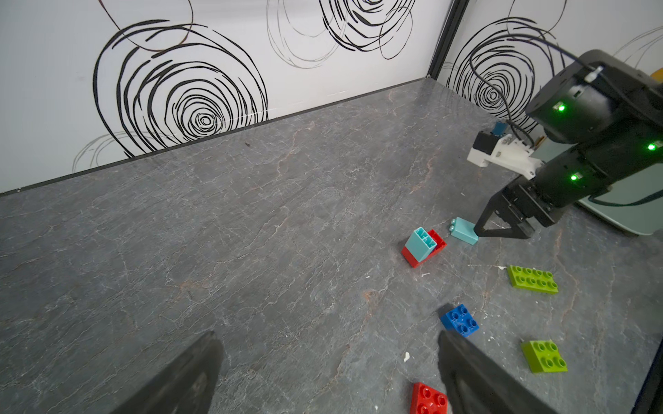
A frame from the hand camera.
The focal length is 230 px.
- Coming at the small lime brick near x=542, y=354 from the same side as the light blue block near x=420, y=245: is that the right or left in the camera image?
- Left.
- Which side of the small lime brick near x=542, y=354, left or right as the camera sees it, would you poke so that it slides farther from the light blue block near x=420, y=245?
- Left.
